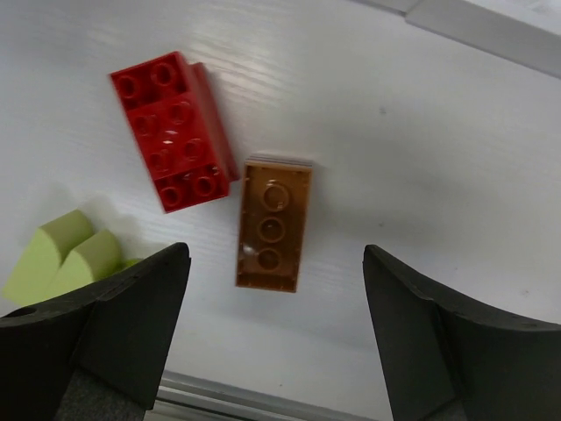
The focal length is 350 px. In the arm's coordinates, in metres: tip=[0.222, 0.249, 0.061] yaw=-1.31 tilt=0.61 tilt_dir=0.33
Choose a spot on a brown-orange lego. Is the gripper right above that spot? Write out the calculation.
Brown-orange lego: at (275, 181)
Spot straight below the gripper: (278, 237)
Gap right in the picture ≈ -0.001 m
Gap up in the picture ≈ 0.026 m
Picture right, in the arm's axes = (cos(yaw), sin(yaw)) = (cos(-1.31), sin(-1.31)) = (0.258, -0.966)
Picture up, in the arm's axes = (-sin(yaw), cos(yaw)) = (0.966, 0.258)
Move = gap right × picture right + gap up × picture up = -0.001 × (0.258, -0.966) + 0.026 × (0.966, 0.258) = (0.025, 0.008) m
Target = tip + move = (0.222, 0.249) + (0.025, 0.008) = (0.247, 0.257) m
Distance to move = √(0.025² + 0.008²) = 0.026 m
Lined up (within 0.02 m)? 0.026 ≥ 0.02, so no
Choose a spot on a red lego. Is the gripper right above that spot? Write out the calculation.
Red lego: at (164, 94)
Spot straight below the gripper: (278, 237)
Gap right in the picture ≈ -0.047 m
Gap up in the picture ≈ 0.065 m
Picture right, in the arm's axes = (cos(yaw), sin(yaw)) = (cos(-1.31), sin(-1.31)) = (0.258, -0.966)
Picture up, in the arm's axes = (-sin(yaw), cos(yaw)) = (0.966, 0.258)
Move = gap right × picture right + gap up × picture up = -0.047 × (0.258, -0.966) + 0.065 × (0.966, 0.258) = (0.051, 0.062) m
Target = tip + move = (0.222, 0.249) + (0.051, 0.062) = (0.273, 0.311) m
Distance to move = √(0.051² + 0.062²) = 0.080 m
Lined up (within 0.02 m)? 0.080 ≥ 0.02, so no
